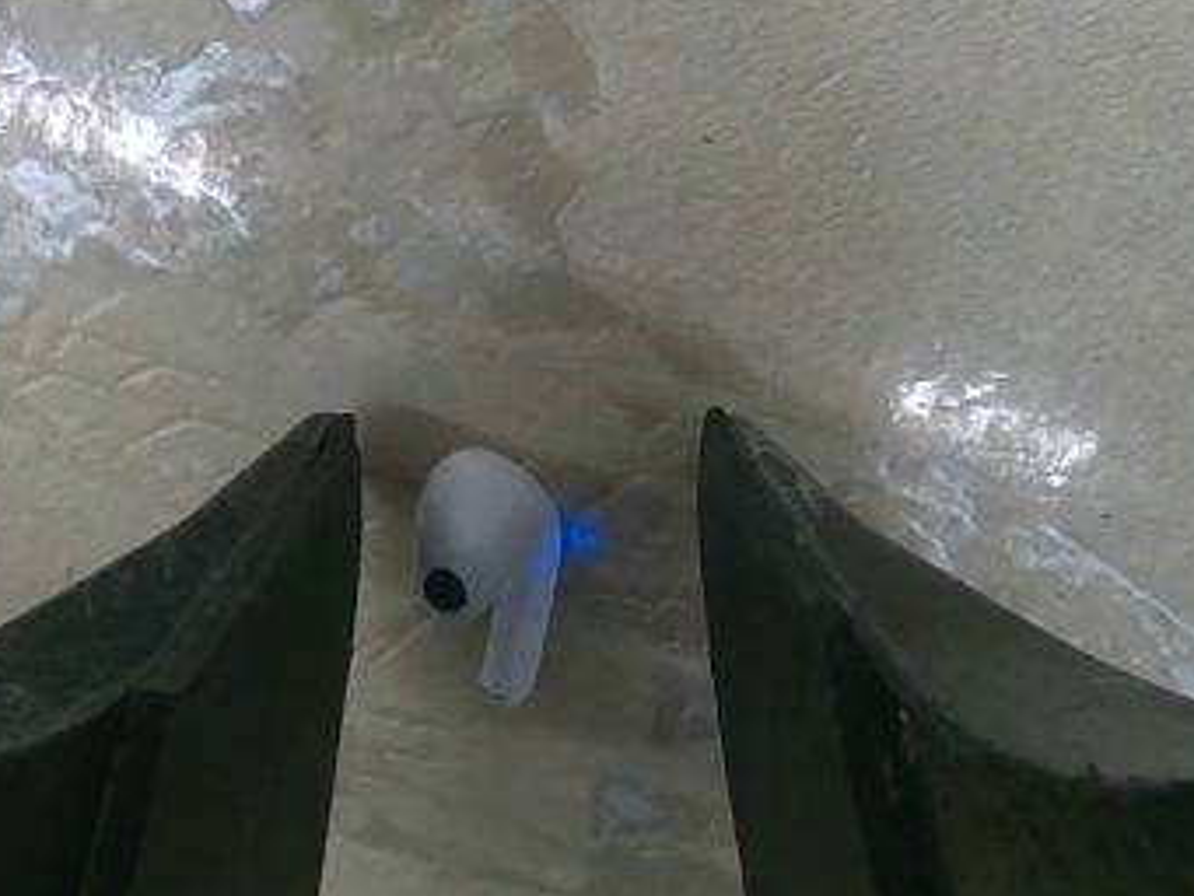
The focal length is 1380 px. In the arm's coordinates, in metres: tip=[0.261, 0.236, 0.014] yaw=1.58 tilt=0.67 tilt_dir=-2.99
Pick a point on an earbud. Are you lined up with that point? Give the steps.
Earbud: pixel (484, 512)
Spot straight below the gripper: (530, 434)
Gap right in the image: about -0.004 m
Gap up in the image: about -0.007 m
Image right, in the arm's axes = (cos(yaw), sin(yaw)) = (cos(1.58), sin(1.58)) = (-0.009, 1.000)
Image up, in the arm's axes = (-sin(yaw), cos(yaw)) = (-1.000, -0.009)
Move = gap right * image right + gap up * image up = -0.004 * (-0.009, 1.000) + (-0.007) * (-1.000, -0.009) = (0.007, -0.004) m
Target = tip + move = (0.261, 0.236) + (0.007, -0.004) = (0.268, 0.232) m
Distance to move = sqrt(0.007^2 + (-0.004)^2) = 0.008 m
Lined up (within 0.02 m)? 0.008 < 0.02, so yes
